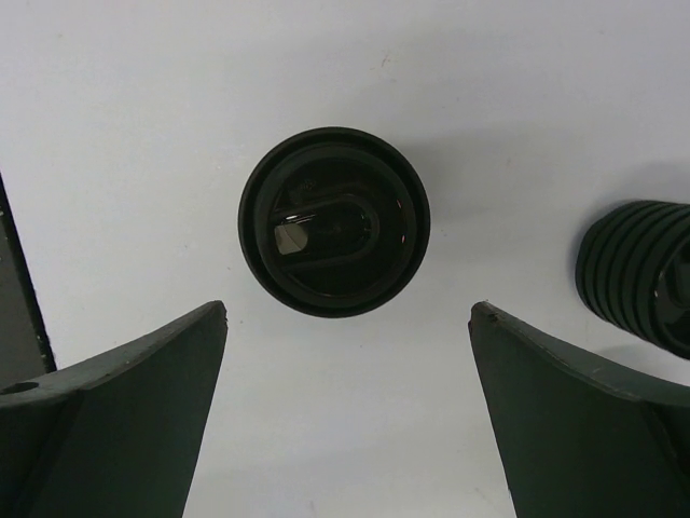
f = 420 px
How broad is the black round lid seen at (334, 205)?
~87 mm
